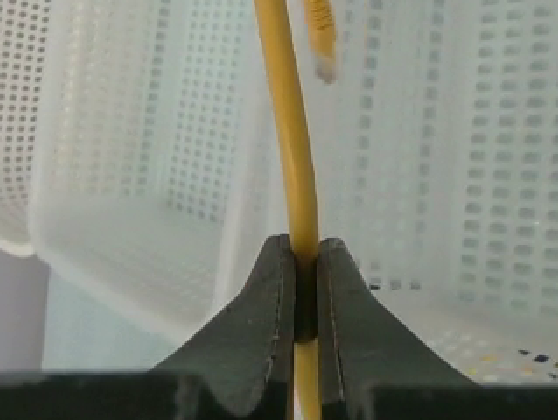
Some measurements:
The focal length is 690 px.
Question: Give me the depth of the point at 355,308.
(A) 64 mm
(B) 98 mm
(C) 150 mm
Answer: B

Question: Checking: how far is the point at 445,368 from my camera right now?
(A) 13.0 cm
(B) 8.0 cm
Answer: B

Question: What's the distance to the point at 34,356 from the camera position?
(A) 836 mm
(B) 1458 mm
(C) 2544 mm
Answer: A

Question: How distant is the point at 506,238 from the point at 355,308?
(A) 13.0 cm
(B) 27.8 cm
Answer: B

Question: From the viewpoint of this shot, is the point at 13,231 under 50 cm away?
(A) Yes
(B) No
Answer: B

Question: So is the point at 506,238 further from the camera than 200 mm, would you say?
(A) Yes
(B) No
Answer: A

